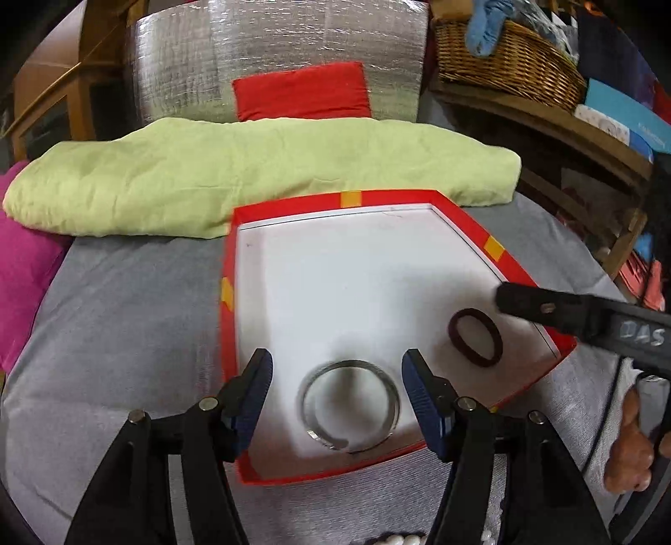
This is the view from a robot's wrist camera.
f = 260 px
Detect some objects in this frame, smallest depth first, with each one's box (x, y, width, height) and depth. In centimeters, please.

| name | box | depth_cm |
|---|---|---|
| dark brown bracelet | [448, 308, 55, 60] | 16.7 |
| white tray | [222, 190, 353, 294] | 22.4 |
| red cushion | [232, 62, 140, 59] | 59.9 |

